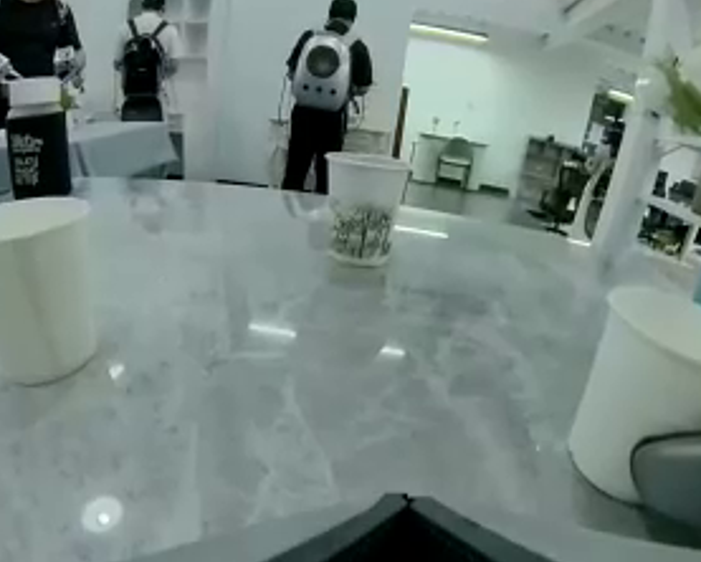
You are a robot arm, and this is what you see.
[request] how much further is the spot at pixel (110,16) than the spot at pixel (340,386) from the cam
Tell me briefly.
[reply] 2.96 m farther.
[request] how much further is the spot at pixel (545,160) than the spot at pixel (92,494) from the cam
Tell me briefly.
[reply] 4.96 m farther.
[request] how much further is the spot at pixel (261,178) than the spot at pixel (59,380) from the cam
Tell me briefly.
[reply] 3.46 m farther.
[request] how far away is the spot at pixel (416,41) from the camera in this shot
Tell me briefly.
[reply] Somewhere near 4.86 m.
